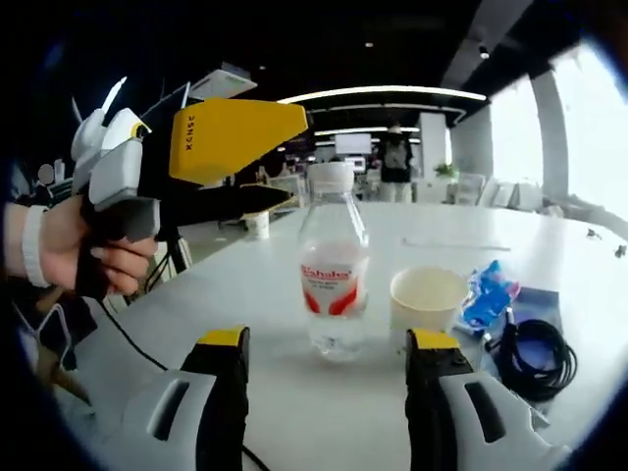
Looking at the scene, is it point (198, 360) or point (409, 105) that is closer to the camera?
point (198, 360)

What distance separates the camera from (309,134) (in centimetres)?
322.0

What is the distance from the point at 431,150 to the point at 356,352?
5.56m

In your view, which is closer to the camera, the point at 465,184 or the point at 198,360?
the point at 198,360

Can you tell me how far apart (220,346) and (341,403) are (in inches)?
4.57

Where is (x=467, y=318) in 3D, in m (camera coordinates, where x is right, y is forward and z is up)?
(0.162, 0.181, -0.089)

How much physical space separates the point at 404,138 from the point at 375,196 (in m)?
1.01

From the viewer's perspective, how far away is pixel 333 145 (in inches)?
135.02

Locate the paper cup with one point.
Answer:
[429, 304]

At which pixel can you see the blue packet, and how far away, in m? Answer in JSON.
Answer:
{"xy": [487, 292], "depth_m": 0.205}

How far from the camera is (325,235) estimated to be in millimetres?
140

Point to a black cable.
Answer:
(534, 354)

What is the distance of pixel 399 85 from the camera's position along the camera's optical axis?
286.5 cm

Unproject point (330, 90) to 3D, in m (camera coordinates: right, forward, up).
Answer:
(0.123, 3.228, 2.834)

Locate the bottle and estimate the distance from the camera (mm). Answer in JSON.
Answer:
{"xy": [335, 270], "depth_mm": 141}

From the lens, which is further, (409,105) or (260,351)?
(409,105)

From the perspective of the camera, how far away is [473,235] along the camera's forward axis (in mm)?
480

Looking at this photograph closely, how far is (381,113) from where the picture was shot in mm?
4308

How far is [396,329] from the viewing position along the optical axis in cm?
14.7

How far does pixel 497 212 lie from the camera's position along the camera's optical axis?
2.420ft

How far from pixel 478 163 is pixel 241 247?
16.070 feet
